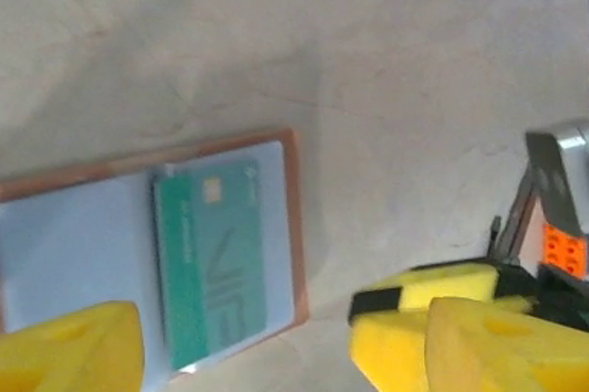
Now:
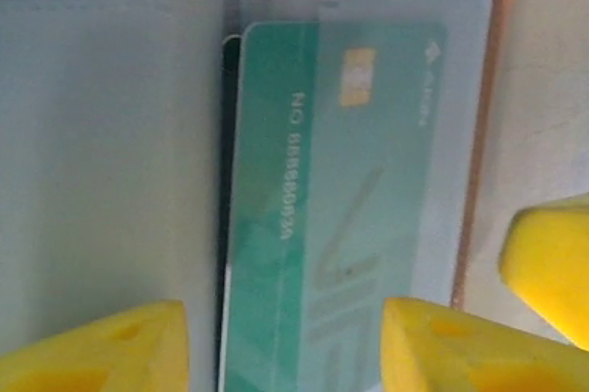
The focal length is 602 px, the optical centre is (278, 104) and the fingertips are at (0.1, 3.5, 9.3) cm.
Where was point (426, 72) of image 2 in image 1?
[249, 182]
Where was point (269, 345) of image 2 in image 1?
[187, 312]
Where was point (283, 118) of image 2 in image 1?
[178, 212]
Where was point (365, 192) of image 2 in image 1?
[227, 238]
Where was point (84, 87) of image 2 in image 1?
[98, 216]
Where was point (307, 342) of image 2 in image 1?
[208, 309]
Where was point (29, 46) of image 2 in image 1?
[79, 205]
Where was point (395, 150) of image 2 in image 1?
[240, 218]
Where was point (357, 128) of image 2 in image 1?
[217, 211]
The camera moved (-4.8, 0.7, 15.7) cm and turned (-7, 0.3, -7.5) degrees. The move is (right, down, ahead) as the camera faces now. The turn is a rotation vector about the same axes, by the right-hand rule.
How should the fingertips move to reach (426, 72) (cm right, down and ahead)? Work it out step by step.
Match in image 1: (249, 182)
Lens distortion: small
With the camera's turn undone = (249, 182) rotated by (7, -0.3, 7.5) degrees = (241, 104)
Disparity in x = 241 - 426 = -185 px
Pixels from centre = 241 - 278 = -37 px
Depth = (focal length * move right - pixels from centre * move ahead) / disparity = (602 * (-4.8) - (-37) * 15.7) / (-185) = (-2889.6 - (-580.9)) / (-185) = -2308.7 / (-185) = 12.5 cm
Right of the camera = (x - centre x) * depth / focal length = (426 - 278) * 12.5 / 602 = 3.1 cm
Down from the camera = (y - centre y) * depth / focal length = (72 - 104) * 12.5 / 602 = -0.7 cm
Offset = (right, down, depth) - fingertips = (3.1, -0.7, 12.5) - (0.1, 3.5, 9.3) = (3.0, -4.2, 3.2) cm
Between the fingers? no
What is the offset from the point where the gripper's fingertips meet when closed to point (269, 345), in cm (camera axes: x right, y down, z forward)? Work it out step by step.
Match in image 1: (187, 312)
Lens distortion: small
With the camera's turn undone = (187, 312) rotated by (7, -0.3, 7.5) degrees = (166, 220)
Disparity in y = 220 - 345 = -125 px
Pixels from centre = 220 - 104 = 116 px
Depth = (focal length * move down - pixels from centre * move ahead) / disparity = (602 * 0.7 - 116 * 15.7) / (-125) = (421.4 - 1821.2) / (-125) = -1399.8 / (-125) = 11.2 cm
Right of the camera = (x - centre x) * depth / focal length = (269 - 278) * 11.2 / 602 = -0.2 cm
Down from the camera = (y - centre y) * depth / focal length = (345 - 104) * 11.2 / 602 = 4.5 cm
Offset = (right, down, depth) - fingertips = (-0.2, 4.5, 11.2) - (0.1, 3.5, 9.3) = (-0.3, 1.0, 1.9) cm
Between the fingers? maybe
